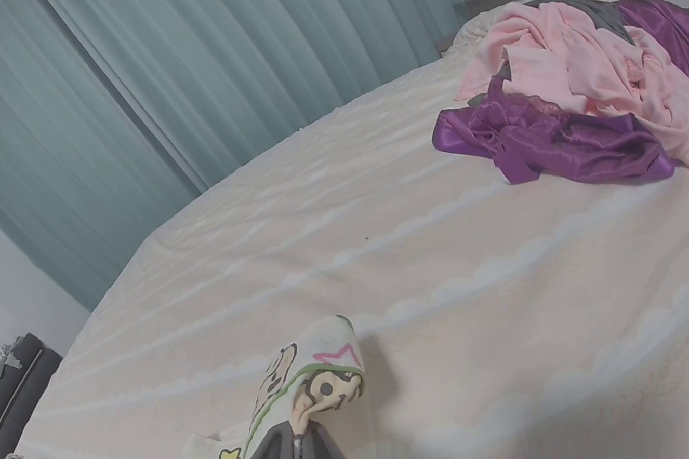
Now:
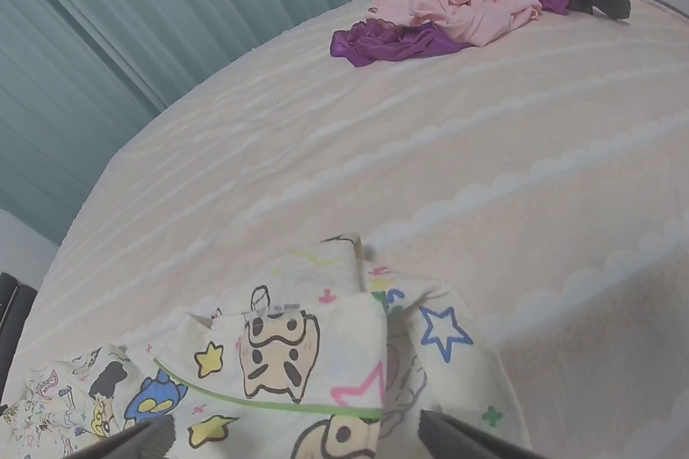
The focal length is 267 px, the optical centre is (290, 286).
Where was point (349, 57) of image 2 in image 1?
[494, 159]
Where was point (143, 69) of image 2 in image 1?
[184, 146]
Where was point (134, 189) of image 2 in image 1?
[144, 322]
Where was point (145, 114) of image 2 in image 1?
[186, 193]
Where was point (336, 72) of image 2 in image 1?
[477, 189]
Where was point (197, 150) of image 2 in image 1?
[226, 301]
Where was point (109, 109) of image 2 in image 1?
[149, 185]
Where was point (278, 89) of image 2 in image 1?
[359, 204]
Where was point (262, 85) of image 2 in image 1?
[326, 189]
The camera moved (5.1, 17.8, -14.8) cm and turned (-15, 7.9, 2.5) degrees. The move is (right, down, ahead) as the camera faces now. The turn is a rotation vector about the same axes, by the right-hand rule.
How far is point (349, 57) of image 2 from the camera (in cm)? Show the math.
Same point in image 1: (494, 159)
Lens distortion: too large to triangulate
Depth by eye ≈ 30.1 cm
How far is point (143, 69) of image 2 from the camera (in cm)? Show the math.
Same point in image 1: (184, 146)
Lens distortion: too large to triangulate
Depth by eye ≈ 105.6 cm
